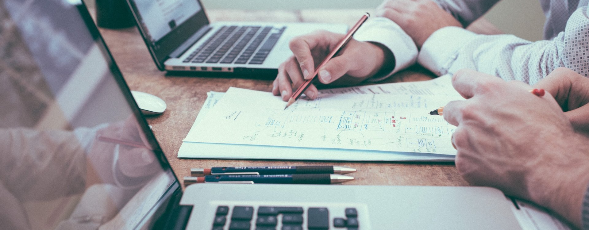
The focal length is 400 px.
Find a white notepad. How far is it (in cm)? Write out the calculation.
Position in the image: (327, 125)
Edge pixels: (190, 130), (452, 125)
Size in the image = √((452 - 190)² + (130 - 125)²) = 262 px
Real size ≈ 26.4 cm
Distance from the camera = focal length · real size / size in the image = 400 · 26.4 / 262 = 40.3 cm
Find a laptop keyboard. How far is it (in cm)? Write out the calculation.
Position in the image: (236, 46)
Edge pixels: (182, 61), (284, 30)
Size in the image = √((284 - 182)² + (61 - 30)²) = 107 px
Real size ≈ 16.0 cm
Distance from the camera = focal length · real size / size in the image = 400 · 16.0 / 107 = 59.8 cm
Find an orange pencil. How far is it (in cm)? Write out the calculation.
Position in the image: (533, 91)
Edge pixels: (429, 113), (544, 91)
Size in the image = √((544 - 429)² + (113 - 91)²) = 117 px
Real size ≈ 9.3 cm
Distance from the camera = focal length · real size / size in the image = 400 · 9.3 / 117 = 31.8 cm
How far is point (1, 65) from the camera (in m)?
0.220
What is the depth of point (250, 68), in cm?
53.0
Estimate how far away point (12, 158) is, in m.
0.224
